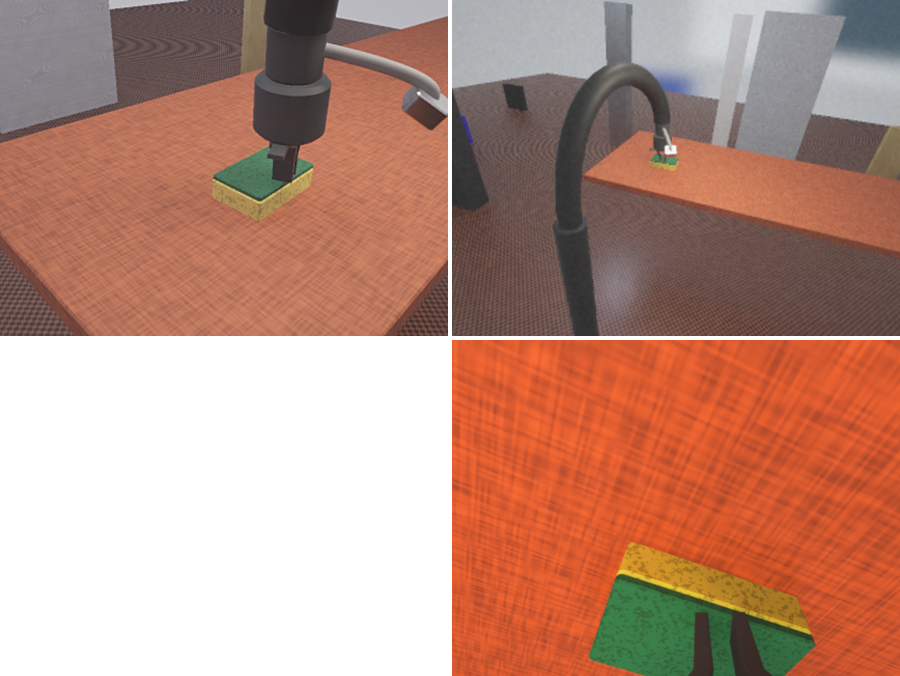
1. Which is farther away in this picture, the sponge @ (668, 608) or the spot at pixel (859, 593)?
The spot at pixel (859, 593) is more distant.
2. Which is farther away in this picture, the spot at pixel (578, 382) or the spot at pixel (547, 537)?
The spot at pixel (547, 537) is more distant.
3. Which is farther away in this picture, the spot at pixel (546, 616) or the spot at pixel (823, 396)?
The spot at pixel (546, 616) is more distant.
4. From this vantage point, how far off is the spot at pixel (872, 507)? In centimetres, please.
It's roughly 13.9 centimeters from the lens.
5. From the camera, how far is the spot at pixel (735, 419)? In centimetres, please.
It's roughly 12.4 centimeters from the lens.
